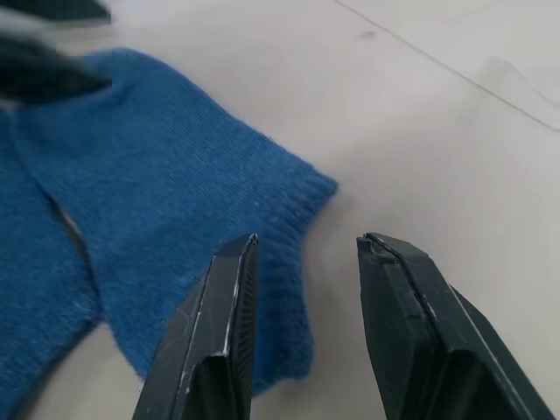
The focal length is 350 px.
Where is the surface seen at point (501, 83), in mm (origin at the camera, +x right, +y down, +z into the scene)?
(113, -63, 170)

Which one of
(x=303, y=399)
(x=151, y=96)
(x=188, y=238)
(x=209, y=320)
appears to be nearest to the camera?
(x=209, y=320)

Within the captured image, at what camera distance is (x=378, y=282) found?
0.254 ft

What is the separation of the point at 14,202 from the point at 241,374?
0.397ft

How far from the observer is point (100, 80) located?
161 mm

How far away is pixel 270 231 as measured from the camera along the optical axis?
114mm

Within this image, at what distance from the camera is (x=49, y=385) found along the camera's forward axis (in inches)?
3.94

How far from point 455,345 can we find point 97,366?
9.8 cm

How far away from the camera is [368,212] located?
5.10 inches

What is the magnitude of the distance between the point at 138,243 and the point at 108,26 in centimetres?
15.1

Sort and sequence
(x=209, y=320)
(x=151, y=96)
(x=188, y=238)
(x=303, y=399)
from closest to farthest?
(x=209, y=320) < (x=303, y=399) < (x=188, y=238) < (x=151, y=96)

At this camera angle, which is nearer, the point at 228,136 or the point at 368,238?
the point at 368,238

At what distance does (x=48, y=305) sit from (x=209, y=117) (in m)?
0.093

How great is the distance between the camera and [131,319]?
106 mm

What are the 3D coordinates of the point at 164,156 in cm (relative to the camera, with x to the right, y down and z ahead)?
(-4.5, -2.2, 14.1)

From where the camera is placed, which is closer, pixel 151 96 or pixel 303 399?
pixel 303 399

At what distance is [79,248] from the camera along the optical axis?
121 millimetres

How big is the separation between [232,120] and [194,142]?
0.062ft

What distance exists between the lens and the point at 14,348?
10.5 cm

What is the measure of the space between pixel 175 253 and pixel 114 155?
5.6cm

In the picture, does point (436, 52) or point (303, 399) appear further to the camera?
point (436, 52)

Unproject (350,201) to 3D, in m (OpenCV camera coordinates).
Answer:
(0.029, -0.003, 0.132)

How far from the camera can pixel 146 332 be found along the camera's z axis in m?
0.104
